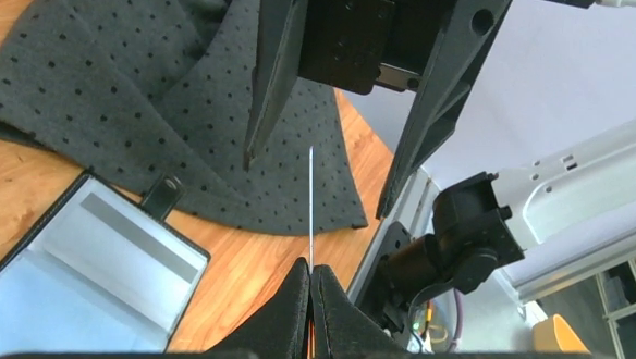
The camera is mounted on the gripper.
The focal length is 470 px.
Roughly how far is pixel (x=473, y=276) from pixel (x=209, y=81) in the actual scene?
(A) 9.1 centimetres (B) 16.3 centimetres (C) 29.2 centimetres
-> (C) 29.2 centimetres
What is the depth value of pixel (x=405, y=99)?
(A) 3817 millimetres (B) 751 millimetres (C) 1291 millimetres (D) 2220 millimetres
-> (B) 751 millimetres
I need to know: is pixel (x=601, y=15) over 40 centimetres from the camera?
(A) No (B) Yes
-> (B) Yes
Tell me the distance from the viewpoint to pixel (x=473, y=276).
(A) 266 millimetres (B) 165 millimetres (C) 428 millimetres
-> (C) 428 millimetres
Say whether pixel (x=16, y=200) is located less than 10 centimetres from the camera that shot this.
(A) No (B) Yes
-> (A) No
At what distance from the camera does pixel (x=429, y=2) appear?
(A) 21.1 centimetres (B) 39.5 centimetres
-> (A) 21.1 centimetres
